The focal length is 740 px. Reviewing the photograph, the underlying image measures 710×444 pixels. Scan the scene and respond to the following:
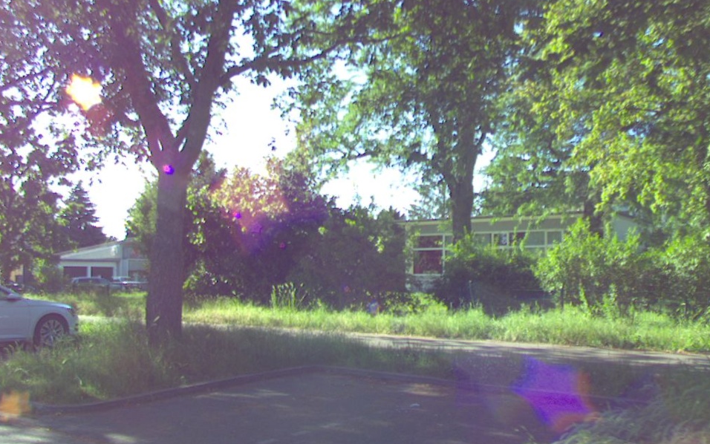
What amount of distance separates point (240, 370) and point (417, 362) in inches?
103

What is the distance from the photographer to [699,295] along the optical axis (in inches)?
633

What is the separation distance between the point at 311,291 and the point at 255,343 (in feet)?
30.6

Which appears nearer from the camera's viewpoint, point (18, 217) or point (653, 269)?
point (653, 269)

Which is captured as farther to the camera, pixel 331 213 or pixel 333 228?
pixel 331 213

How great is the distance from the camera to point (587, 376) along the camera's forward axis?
9.31 m

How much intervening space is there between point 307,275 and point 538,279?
6.29 m

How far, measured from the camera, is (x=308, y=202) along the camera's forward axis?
21613mm

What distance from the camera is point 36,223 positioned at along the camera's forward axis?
35591mm

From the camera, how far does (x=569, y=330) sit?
580 inches

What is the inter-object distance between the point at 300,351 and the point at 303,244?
10.1 meters

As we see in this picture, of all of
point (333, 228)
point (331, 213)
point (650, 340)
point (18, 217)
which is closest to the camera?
point (650, 340)

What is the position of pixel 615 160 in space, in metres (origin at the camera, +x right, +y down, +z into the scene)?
(6.38, -1.45, 18.84)

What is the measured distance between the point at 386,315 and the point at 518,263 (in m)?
3.55

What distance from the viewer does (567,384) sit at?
8933 mm

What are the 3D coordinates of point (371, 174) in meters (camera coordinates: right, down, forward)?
(0.68, -2.03, 32.75)

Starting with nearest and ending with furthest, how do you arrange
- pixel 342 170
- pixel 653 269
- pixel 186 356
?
pixel 186 356 → pixel 653 269 → pixel 342 170

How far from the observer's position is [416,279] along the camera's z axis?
1959 centimetres

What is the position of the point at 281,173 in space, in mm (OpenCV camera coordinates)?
(-2198, -1408, 22101)

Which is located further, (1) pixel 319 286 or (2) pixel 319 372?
(1) pixel 319 286

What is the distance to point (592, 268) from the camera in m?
16.5

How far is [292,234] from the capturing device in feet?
73.8

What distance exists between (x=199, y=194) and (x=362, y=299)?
8.09 m
